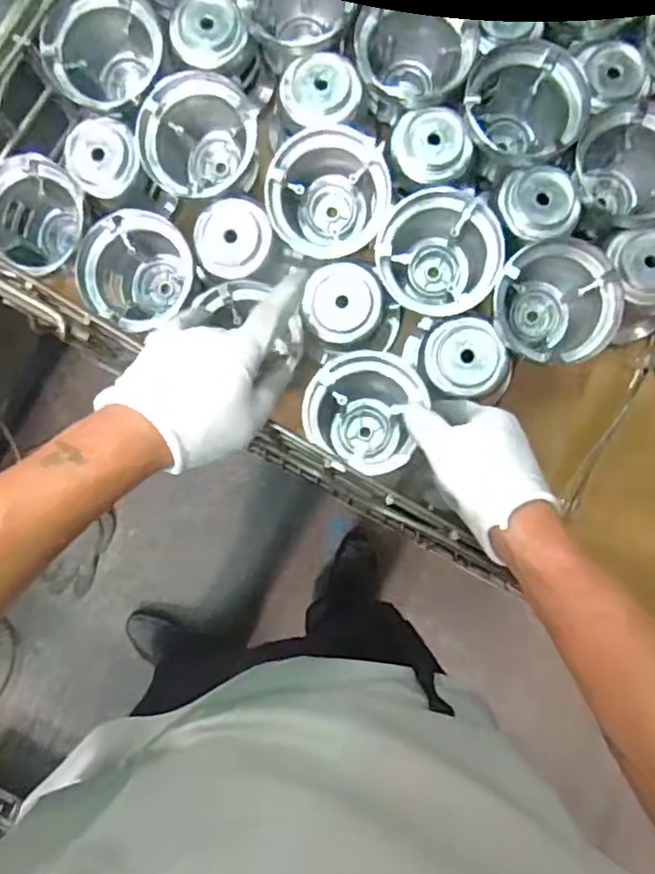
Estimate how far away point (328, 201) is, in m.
0.478
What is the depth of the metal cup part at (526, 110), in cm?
51.6
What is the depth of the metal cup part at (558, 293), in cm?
50.9
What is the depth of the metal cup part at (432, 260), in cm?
51.5
